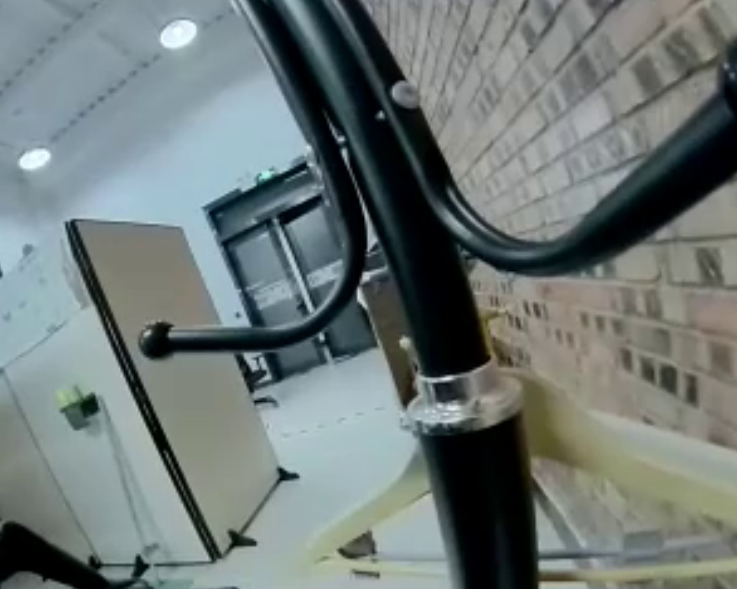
**How distant is pixel column 147, row 446 from the pole at column 469, row 446?**
Approximately 1.56 m

**Depth reading at the pole at column 469, row 446?**
Approximately 0.15 m

**Estimate the depth separation of pixel column 232, row 195 relative to pixel column 147, row 446.**
Approximately 3.91 m

**Let me know whether pixel column 132, row 300 is farther from the camera than 0.9 m.**
Yep

**Compared with pixel column 469, row 386, is pixel column 101, row 353 farther from the camera?**
Yep

**What's farther from the viewpoint: pixel column 119, row 94 or pixel column 49, row 434?**
Pixel column 119, row 94

**Estimate how far pixel column 232, row 195 lies from pixel column 101, row 353 in the physical scene.**
Approximately 4.31 m

**So how far is pixel column 49, row 434 from pixel column 132, row 300?**
Approximately 0.83 m

